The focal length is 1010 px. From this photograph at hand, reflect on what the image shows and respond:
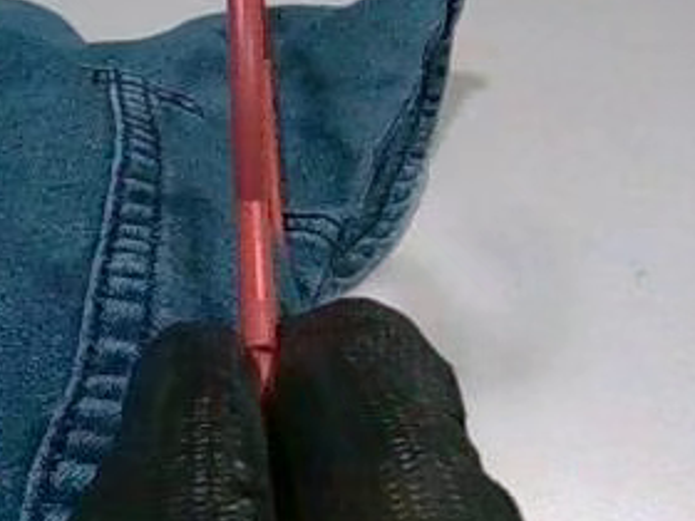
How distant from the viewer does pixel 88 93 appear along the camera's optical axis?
23.6 centimetres

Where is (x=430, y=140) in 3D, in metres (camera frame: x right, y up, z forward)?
(0.026, 0.038, 0.326)

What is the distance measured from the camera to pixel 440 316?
10.00 inches

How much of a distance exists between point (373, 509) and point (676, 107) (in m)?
0.330

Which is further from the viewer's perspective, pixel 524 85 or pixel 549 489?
pixel 524 85

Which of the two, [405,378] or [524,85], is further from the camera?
[524,85]

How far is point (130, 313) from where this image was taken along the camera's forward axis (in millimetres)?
176

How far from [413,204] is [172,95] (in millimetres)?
78

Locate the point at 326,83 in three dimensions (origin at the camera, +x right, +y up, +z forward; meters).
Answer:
(-0.007, 0.052, 0.298)

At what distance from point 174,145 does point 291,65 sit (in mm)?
77

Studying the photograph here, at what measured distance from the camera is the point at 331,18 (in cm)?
31.5

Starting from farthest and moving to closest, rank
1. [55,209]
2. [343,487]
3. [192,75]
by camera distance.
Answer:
1. [192,75]
2. [55,209]
3. [343,487]

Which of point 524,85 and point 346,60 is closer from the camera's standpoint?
point 346,60

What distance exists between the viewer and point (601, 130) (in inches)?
13.68

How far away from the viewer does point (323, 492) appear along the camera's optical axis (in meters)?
0.070

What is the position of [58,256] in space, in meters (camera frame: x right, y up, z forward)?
(-0.055, 0.000, 0.187)

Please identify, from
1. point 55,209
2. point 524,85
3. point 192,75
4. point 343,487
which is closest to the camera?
point 343,487

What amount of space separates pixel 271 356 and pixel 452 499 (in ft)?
0.109

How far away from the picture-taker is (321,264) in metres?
0.254

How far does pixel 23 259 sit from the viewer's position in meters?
0.183

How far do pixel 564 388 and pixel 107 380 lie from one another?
118 mm

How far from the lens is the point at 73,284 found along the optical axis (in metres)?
0.182
